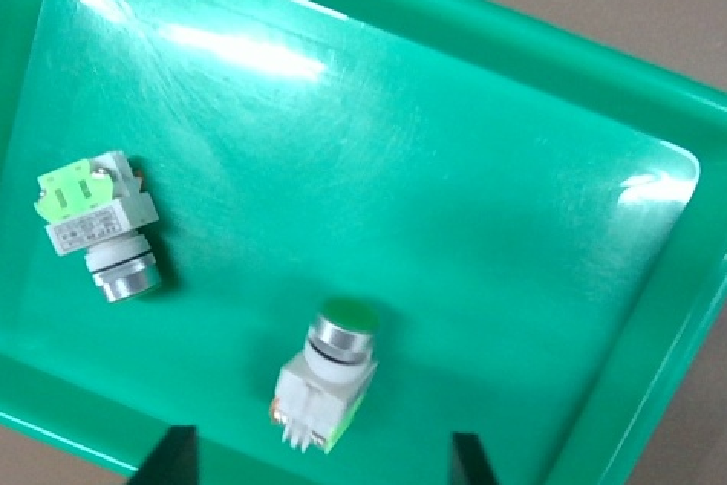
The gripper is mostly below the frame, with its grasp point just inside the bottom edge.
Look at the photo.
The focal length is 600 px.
With respect to the gripper, is the green tray at (547, 205) located on the left or on the right? Reply in plain English. -> Measured against the claw, the green tray at (547, 205) lies right.
the depth at the green tray at (547, 205) in mm? Reply in plain English. -> Seen from the camera, the green tray at (547, 205) lies at a depth of 259 mm.
